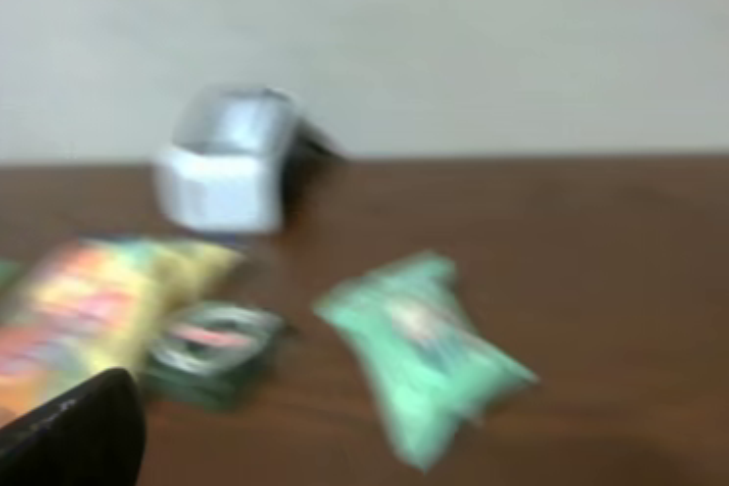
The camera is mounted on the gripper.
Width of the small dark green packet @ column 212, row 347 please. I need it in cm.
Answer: 6.8 cm
